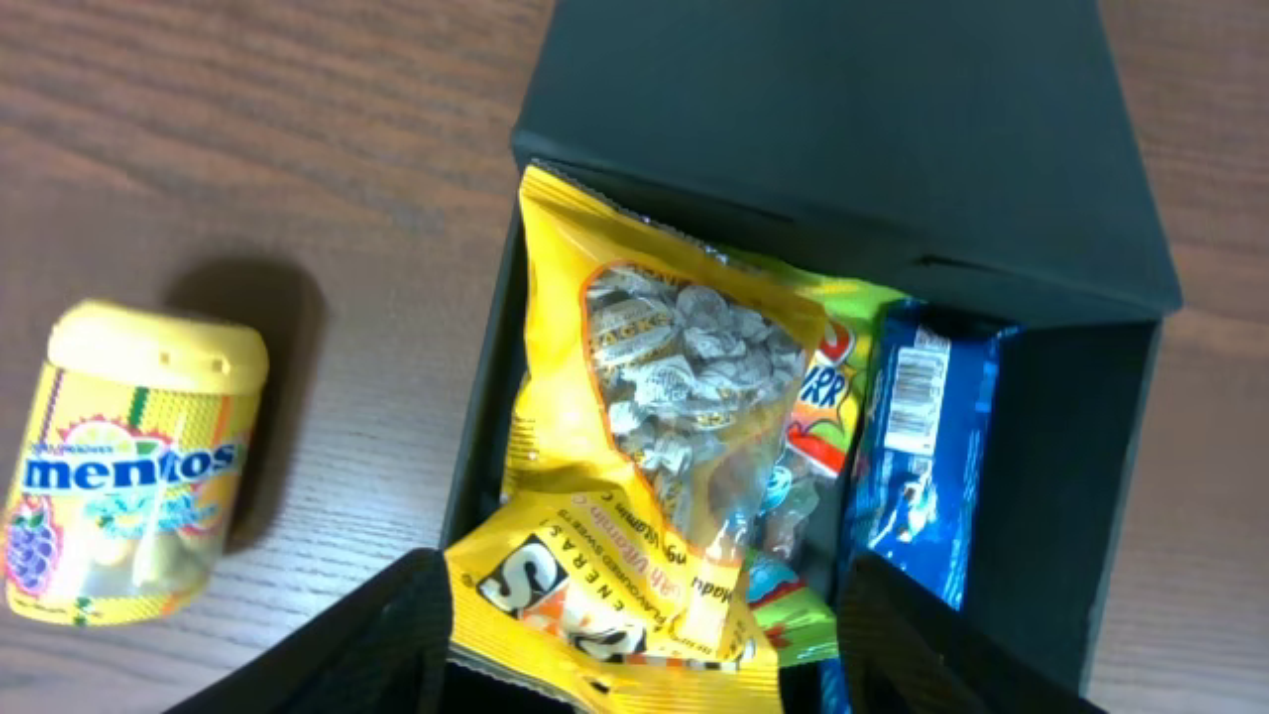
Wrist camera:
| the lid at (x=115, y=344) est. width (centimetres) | 2.1 |
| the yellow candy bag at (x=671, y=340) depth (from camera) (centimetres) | 17.9 |
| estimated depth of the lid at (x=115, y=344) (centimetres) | 18.0 |
